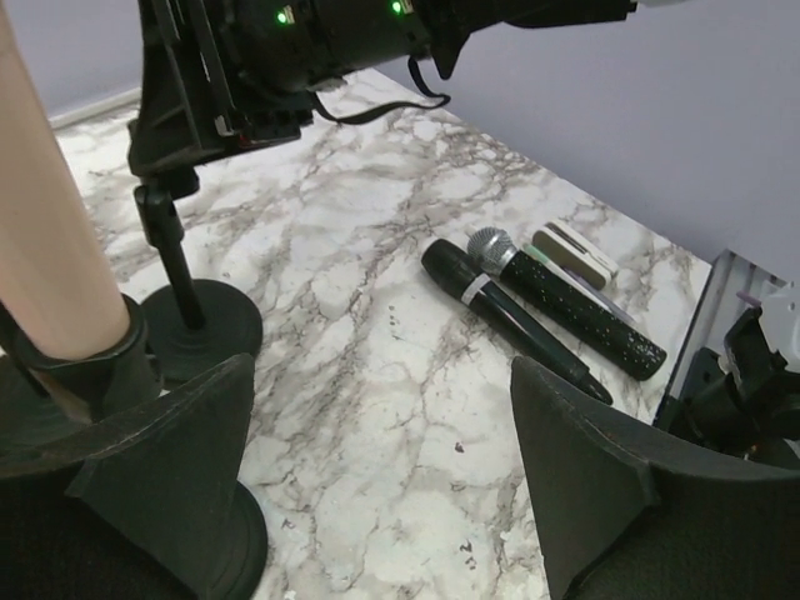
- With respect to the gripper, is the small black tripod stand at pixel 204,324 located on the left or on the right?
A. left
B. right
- A
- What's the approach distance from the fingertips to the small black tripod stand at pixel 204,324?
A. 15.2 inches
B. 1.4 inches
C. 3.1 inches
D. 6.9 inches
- D
